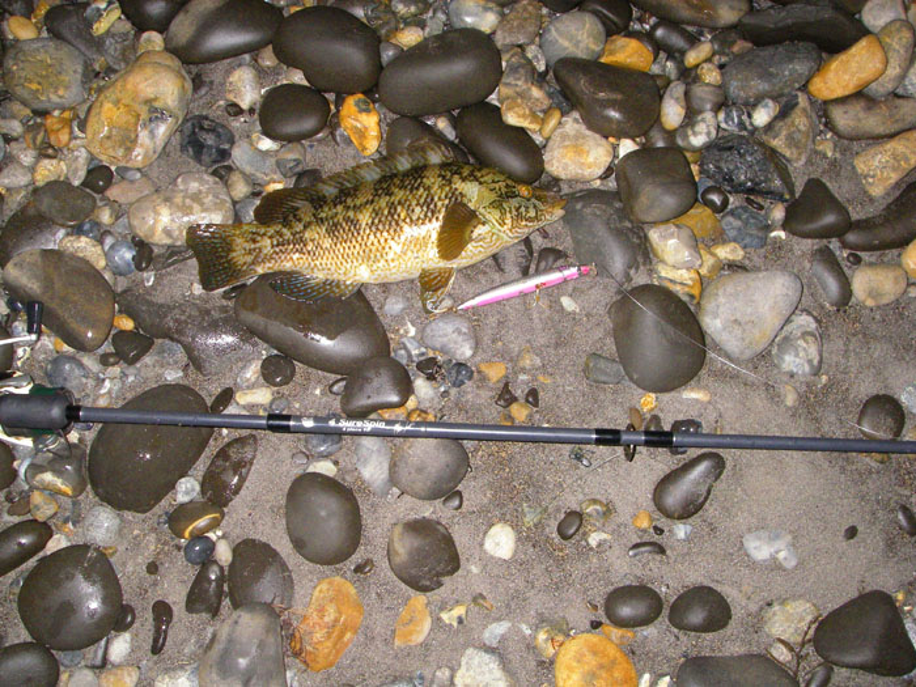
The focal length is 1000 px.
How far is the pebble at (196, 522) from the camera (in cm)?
83.8
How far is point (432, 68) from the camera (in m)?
0.906
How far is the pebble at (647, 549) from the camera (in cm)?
88.9
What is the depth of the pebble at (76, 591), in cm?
82.1
